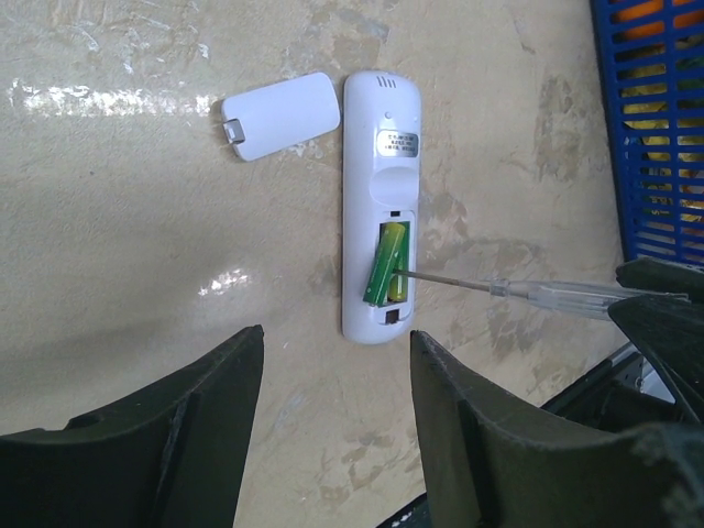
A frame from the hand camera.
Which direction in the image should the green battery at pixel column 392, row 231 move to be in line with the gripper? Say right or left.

Left.

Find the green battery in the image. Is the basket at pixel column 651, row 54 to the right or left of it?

Right.

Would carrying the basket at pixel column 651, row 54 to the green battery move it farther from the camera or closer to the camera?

Closer.

